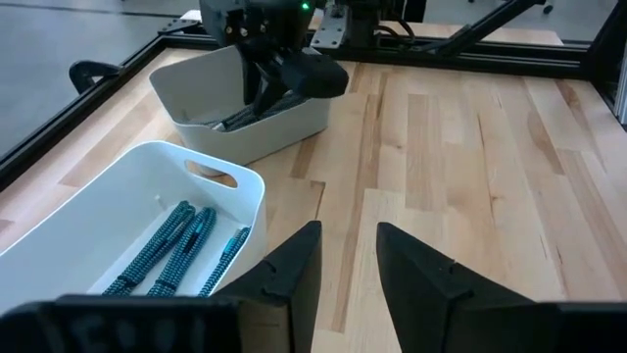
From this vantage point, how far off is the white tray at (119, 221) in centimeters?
29.0
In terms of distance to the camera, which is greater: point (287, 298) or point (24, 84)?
point (24, 84)
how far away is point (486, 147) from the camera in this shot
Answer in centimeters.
39.2
